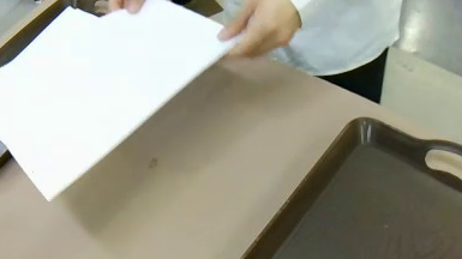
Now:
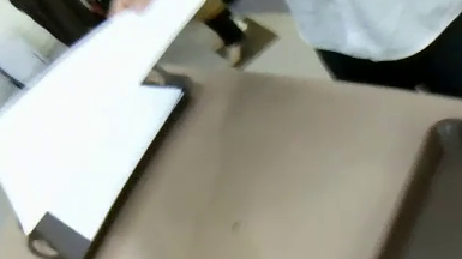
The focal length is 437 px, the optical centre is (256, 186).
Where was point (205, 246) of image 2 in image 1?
[118, 176]
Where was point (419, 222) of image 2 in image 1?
[323, 197]
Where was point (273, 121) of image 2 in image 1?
[209, 79]
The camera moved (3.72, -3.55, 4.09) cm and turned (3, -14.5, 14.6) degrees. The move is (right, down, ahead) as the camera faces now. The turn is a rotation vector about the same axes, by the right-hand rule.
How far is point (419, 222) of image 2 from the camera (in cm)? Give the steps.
Match in image 1: (323, 197)
Lens distortion: too large to triangulate
Depth by eye: about 43.4 cm
